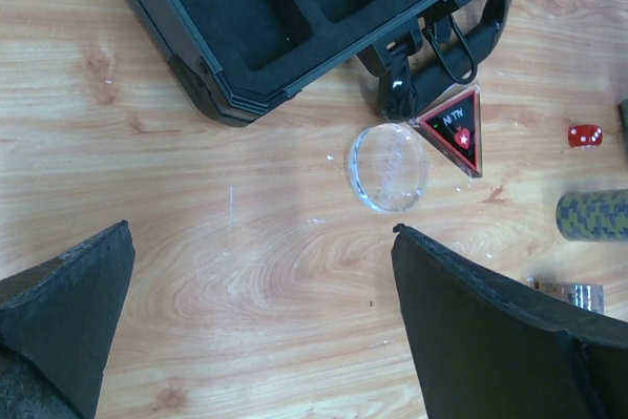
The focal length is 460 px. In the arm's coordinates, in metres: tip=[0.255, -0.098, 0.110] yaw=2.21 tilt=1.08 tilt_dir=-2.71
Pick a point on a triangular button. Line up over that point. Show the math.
Triangular button: pixel (448, 124)
Spot straight below the gripper: (191, 238)
Error right in the image ≈ 0.176 m
Error up in the image ≈ 0.082 m
Image right, in the arm's axes = (cos(yaw), sin(yaw)) = (cos(2.21), sin(2.21)) = (-0.597, 0.803)
Image up, in the arm's axes = (-sin(yaw), cos(yaw)) = (-0.803, -0.597)
Move = error right × image right + error up × image up = 0.176 × (-0.597, 0.803) + 0.082 × (-0.803, -0.597) = (-0.171, 0.092) m
New position = tip + move = (0.255, -0.098) + (-0.171, 0.092) = (0.084, -0.006) m
Distance to move = √((-0.171)² + 0.092²) = 0.194 m
Already lined up (within 0.02 m)? 0.194 ≥ 0.02, so no
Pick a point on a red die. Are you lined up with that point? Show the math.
Red die: pixel (584, 134)
Spot straight below the gripper: (191, 238)
Error right in the image ≈ 0.318 m
Error up in the image ≈ 0.090 m
Image right, in the arm's axes = (cos(yaw), sin(yaw)) = (cos(2.21), sin(2.21)) = (-0.597, 0.803)
Image up, in the arm's axes = (-sin(yaw), cos(yaw)) = (-0.803, -0.597)
Move = error right × image right + error up × image up = 0.318 × (-0.597, 0.803) + 0.090 × (-0.803, -0.597) = (-0.262, 0.202) m
New position = tip + move = (0.255, -0.098) + (-0.262, 0.202) = (-0.007, 0.104) m
Distance to move = √((-0.262)² + 0.202²) = 0.331 m
Lined up (within 0.02 m)? 0.331 ≥ 0.02, so no
